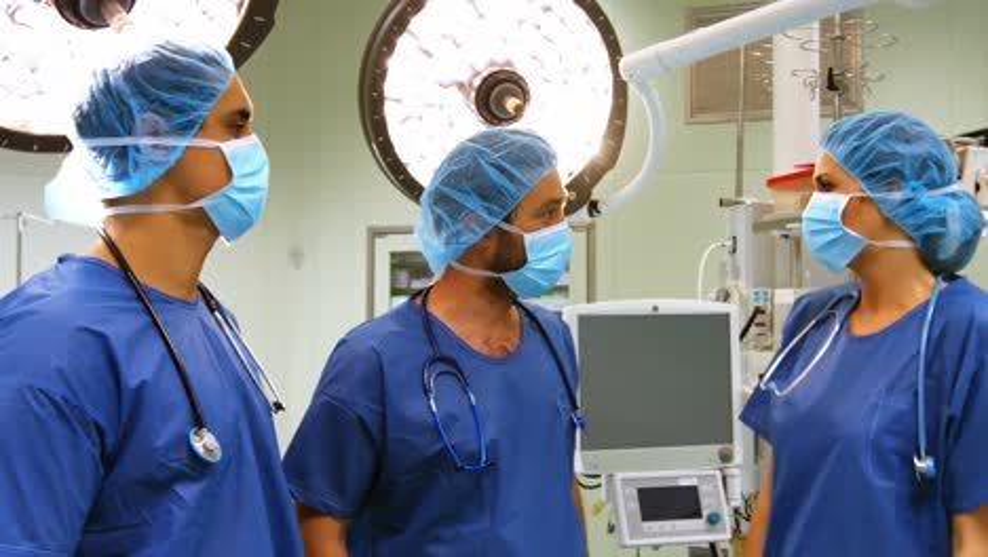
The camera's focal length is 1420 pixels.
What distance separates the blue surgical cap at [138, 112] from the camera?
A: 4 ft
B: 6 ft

B

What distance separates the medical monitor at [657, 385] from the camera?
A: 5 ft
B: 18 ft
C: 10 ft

C

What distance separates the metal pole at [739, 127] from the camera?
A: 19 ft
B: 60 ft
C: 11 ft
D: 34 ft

C

